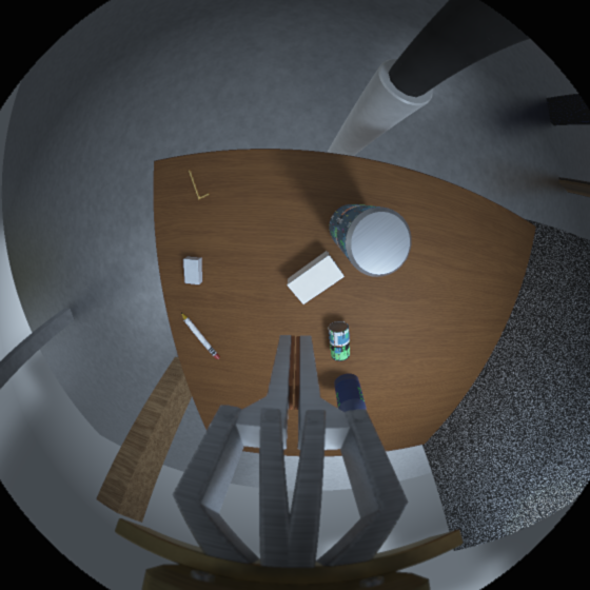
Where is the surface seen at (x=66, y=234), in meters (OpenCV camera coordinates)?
(-1.929, -0.512, 1.041)

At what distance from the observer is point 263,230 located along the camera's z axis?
296mm

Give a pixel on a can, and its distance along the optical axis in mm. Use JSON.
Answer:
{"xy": [371, 238], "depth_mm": 178}

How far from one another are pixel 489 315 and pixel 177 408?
167.5cm

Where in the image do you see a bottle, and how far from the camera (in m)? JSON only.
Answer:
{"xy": [349, 393], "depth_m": 0.359}

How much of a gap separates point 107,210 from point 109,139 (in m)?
0.510

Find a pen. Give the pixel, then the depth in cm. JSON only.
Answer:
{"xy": [200, 336], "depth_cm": 36.7}

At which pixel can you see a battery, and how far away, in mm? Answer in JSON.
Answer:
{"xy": [339, 340], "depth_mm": 332}

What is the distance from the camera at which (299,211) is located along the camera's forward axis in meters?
0.283

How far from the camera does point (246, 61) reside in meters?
0.655

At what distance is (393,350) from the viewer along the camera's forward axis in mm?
381

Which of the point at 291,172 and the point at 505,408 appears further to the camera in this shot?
the point at 505,408

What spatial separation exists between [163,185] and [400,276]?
403 millimetres

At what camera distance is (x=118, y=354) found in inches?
60.27

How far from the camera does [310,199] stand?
0.276 m

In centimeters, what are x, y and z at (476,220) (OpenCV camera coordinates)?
(31.8, -13.0, 26.9)

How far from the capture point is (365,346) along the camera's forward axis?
37.6 cm

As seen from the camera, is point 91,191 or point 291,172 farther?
point 91,191

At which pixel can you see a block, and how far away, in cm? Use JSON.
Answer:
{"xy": [314, 277], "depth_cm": 29.5}

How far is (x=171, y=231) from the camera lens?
295 mm

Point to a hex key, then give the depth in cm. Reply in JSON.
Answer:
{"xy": [196, 188], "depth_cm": 26.7}

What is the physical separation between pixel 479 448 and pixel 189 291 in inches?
31.88

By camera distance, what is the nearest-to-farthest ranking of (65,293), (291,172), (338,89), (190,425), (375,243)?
(375,243) → (291,172) → (338,89) → (65,293) → (190,425)
